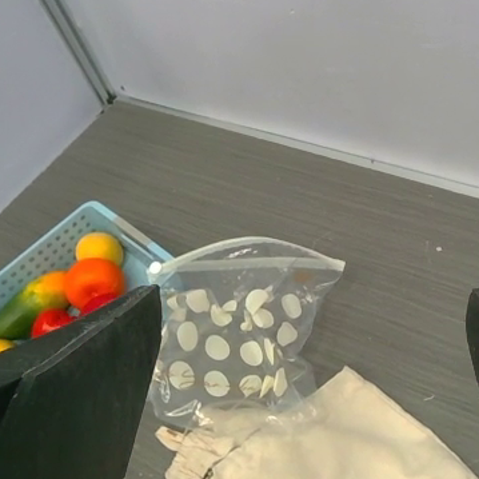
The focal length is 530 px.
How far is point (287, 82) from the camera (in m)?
0.82
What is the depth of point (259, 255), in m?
0.63
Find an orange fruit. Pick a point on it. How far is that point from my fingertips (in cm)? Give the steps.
Where the fingertips would meet: at (312, 297), depth ~ 14.9 cm
Orange fruit: at (91, 278), depth ~ 69.4 cm
Ahead = object depth - fingertip depth = 69.4 - 14.9 = 54.5 cm
Right of the fingertips ~ -30.1 cm
Down from the fingertips ~ 4.1 cm
Distance = sqrt(ahead**2 + right**2 + down**2) = sqrt(54.5**2 + (-30.1)**2 + 4.1**2) = 62.4 cm
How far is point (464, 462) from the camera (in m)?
0.56
